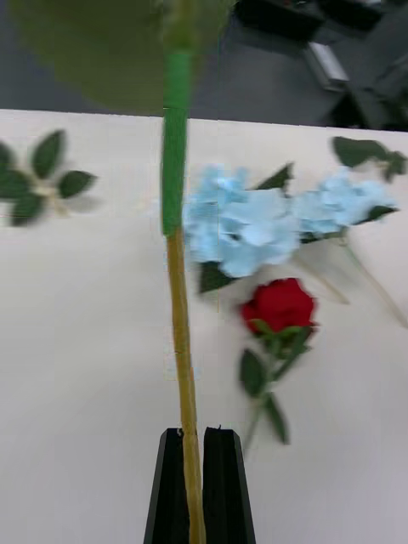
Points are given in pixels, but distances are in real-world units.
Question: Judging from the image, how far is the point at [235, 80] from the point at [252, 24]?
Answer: The direct distance between the point at [235, 80] and the point at [252, 24] works out to 0.73 metres.

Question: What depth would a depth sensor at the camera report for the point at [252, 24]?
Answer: The camera sees the point at [252, 24] at a depth of 2.38 metres.

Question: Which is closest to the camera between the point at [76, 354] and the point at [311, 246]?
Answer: Depth-wise, of the point at [76, 354] and the point at [311, 246], the nearer is the point at [76, 354].

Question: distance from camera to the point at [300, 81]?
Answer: The point at [300, 81] appears at a camera distance of 2.37 metres.

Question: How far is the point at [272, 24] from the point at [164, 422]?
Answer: Measured in 3D, the distance from the point at [272, 24] to the point at [164, 422] is 2.94 metres.

